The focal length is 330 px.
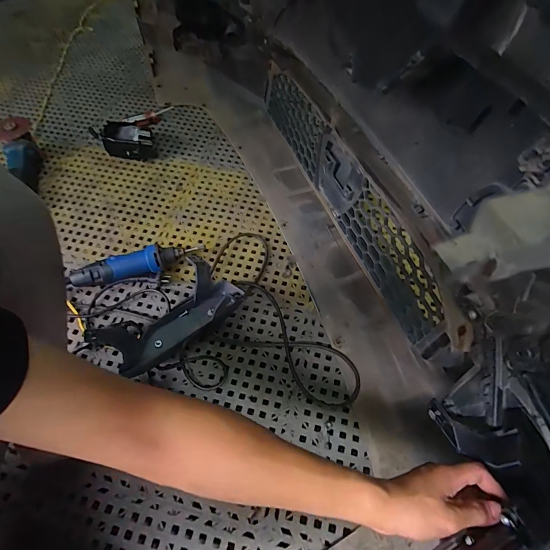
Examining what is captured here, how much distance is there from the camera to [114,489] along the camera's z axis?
534mm

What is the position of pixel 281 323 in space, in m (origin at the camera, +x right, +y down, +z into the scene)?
(0.014, 0.102, 0.693)

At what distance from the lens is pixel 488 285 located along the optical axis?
44.1 centimetres

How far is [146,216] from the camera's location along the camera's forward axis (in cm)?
83.4

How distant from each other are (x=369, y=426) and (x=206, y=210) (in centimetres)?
60.8

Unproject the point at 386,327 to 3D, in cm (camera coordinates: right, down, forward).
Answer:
(23.0, 10.8, 68.5)

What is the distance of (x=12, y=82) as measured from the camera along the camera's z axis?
117.1cm

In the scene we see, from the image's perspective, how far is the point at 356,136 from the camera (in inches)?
24.51

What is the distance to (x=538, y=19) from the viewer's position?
0.182 m

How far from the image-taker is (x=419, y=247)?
0.559 metres

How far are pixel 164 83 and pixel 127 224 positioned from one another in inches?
22.64

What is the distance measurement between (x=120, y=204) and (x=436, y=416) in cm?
82.6

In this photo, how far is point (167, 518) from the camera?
516 millimetres

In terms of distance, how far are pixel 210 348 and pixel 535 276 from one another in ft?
1.754

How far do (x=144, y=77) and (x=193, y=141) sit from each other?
34.8 cm

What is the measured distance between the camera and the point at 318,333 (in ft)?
2.231

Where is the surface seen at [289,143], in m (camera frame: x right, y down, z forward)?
(0.040, -0.351, 0.888)

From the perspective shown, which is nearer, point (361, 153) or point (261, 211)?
point (361, 153)

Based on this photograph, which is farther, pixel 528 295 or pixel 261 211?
pixel 261 211

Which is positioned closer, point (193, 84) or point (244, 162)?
point (244, 162)

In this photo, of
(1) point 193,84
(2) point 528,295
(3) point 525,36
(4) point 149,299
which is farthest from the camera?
(1) point 193,84

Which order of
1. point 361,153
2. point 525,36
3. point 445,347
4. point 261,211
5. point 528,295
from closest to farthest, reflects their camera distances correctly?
point 525,36
point 528,295
point 445,347
point 361,153
point 261,211

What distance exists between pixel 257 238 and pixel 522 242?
71.9cm
